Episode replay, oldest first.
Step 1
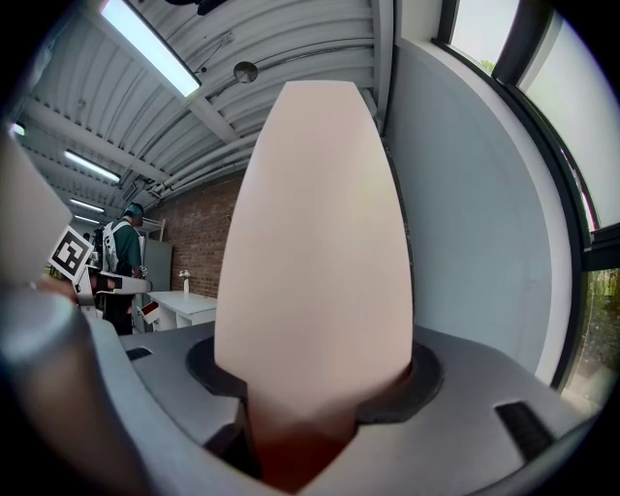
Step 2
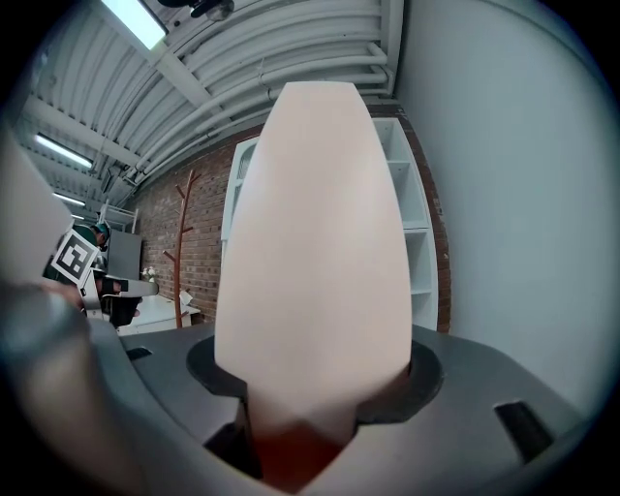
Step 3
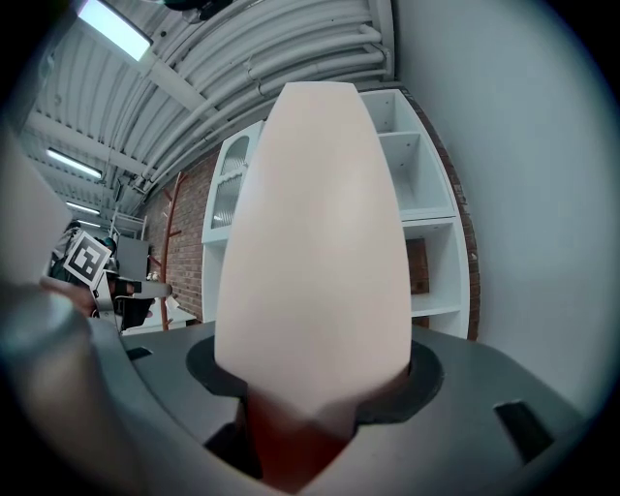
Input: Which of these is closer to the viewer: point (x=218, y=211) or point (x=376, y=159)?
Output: point (x=376, y=159)
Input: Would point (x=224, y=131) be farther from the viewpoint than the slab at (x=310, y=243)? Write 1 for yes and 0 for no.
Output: 1
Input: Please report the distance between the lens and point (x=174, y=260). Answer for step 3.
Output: 122.8 cm
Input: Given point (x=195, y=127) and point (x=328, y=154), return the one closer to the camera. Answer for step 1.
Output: point (x=328, y=154)
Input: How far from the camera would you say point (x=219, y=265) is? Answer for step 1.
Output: 168.5 cm
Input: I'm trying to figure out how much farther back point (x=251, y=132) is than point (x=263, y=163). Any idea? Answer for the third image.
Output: 55.2 cm
